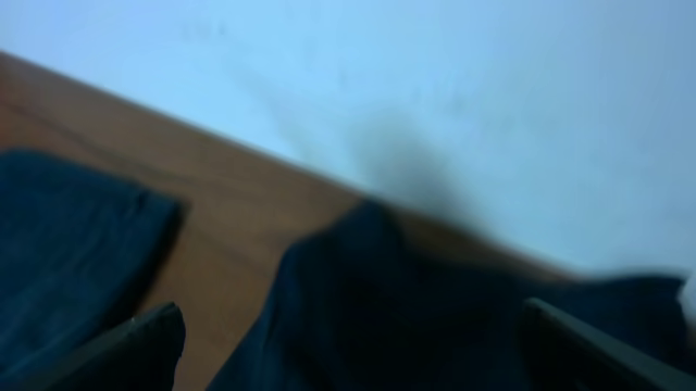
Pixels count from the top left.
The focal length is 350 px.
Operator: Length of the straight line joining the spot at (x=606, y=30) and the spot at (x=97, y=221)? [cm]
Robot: around 41.8 cm
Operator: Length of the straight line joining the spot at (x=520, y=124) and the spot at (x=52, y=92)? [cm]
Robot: around 55.5 cm
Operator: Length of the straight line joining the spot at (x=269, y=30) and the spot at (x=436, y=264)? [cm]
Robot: around 27.2 cm
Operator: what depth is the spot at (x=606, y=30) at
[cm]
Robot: around 21.4 cm
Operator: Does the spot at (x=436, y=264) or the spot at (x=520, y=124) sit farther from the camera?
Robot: the spot at (x=436, y=264)
